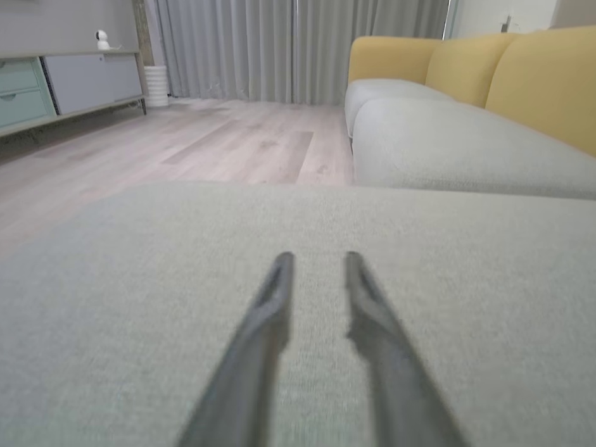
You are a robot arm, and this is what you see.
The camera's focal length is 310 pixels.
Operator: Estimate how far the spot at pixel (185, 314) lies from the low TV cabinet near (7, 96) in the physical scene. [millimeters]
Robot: 2044 millimeters.
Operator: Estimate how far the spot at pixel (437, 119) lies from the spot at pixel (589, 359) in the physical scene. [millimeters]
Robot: 890 millimeters.
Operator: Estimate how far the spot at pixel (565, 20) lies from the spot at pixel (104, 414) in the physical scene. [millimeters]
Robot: 2053 millimeters.
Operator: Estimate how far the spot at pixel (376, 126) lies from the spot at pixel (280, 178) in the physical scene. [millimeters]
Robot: 597 millimeters.
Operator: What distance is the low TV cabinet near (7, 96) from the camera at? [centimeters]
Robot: 157.4 centimeters.
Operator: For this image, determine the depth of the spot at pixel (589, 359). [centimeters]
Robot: 17.0 centimeters.
